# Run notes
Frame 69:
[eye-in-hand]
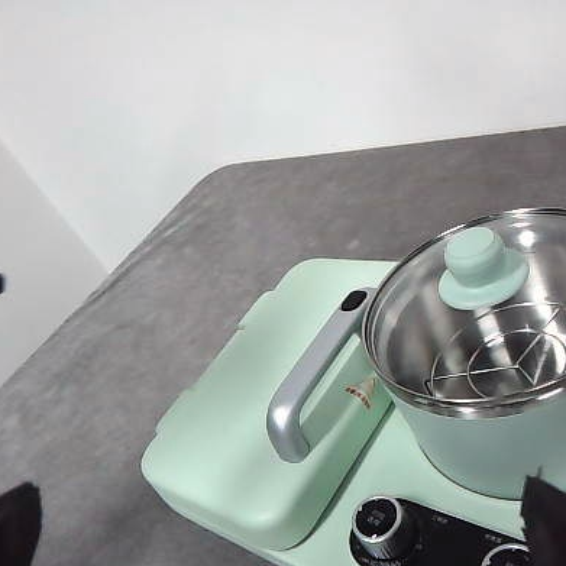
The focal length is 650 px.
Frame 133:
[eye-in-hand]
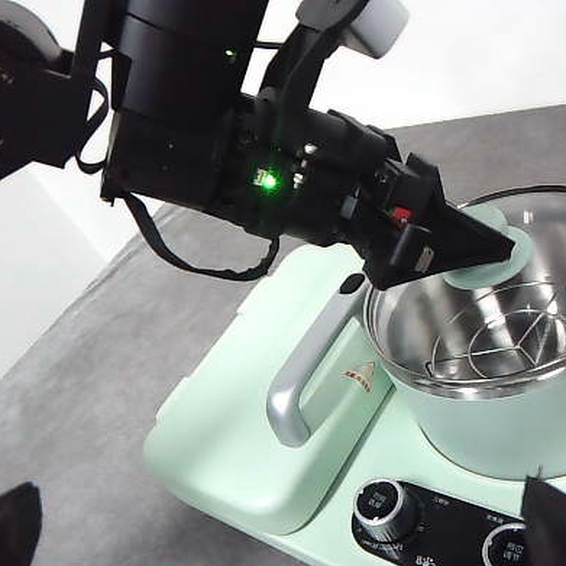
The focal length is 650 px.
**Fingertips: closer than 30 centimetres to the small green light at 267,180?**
Yep.

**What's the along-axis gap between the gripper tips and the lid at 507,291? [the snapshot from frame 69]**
Close to 23.0 centimetres.

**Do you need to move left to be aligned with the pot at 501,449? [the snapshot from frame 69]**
Nope.

